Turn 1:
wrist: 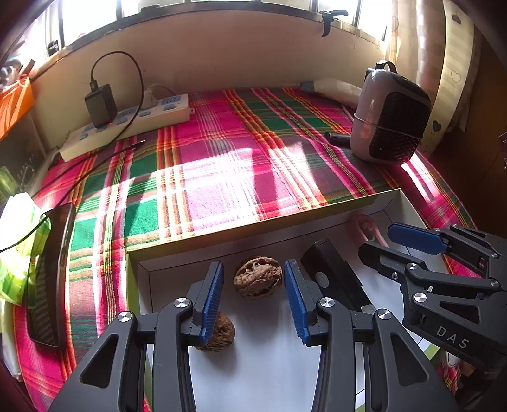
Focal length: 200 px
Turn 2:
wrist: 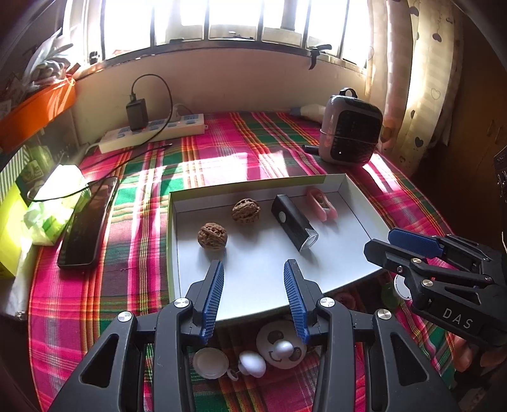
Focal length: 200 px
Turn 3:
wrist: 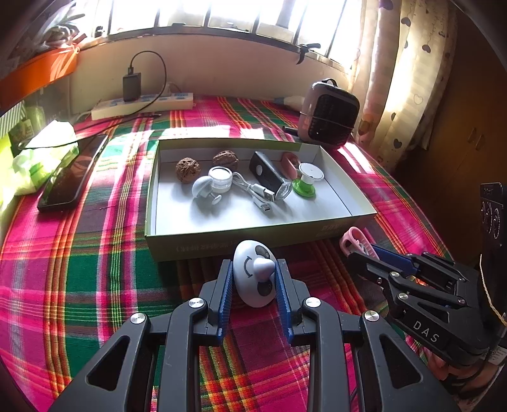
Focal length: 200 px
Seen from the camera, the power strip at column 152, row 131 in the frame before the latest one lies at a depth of 0.350 metres.
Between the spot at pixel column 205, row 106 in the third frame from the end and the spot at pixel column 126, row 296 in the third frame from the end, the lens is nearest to the spot at pixel column 126, row 296 in the third frame from the end.
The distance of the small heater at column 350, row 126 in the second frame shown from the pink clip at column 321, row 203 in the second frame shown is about 0.158 metres.
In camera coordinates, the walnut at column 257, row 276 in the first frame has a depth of 0.113 metres.
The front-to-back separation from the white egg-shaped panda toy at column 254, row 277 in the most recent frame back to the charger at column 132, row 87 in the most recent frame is 0.194 metres.
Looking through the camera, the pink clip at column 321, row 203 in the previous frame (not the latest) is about 0.246 metres away.
